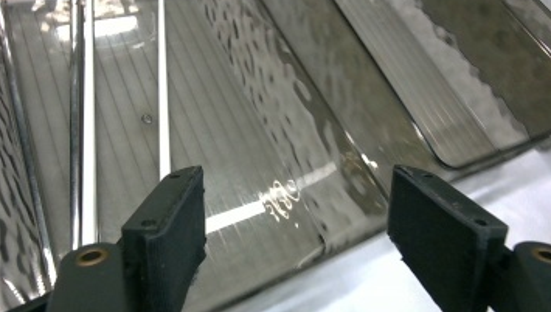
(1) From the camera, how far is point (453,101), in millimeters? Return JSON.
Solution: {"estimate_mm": 309}
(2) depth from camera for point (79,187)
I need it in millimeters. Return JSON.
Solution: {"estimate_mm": 189}
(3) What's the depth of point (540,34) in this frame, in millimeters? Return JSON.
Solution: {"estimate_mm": 279}
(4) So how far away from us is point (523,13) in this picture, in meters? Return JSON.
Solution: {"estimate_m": 0.287}
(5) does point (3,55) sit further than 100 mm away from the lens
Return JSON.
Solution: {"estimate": true}
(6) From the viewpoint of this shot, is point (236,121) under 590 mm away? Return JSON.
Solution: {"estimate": true}
